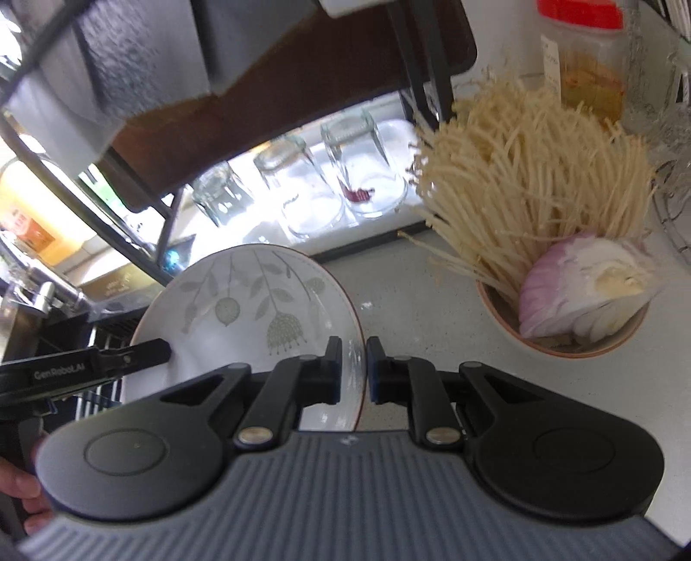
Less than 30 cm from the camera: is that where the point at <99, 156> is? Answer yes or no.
Yes

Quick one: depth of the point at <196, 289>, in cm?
Around 20.0 cm

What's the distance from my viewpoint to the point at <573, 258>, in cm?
Around 11.6 cm

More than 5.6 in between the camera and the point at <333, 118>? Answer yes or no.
Yes

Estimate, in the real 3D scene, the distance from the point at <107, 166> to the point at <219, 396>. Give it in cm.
Around 29.4 cm

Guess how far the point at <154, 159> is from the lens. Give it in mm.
Around 257 mm

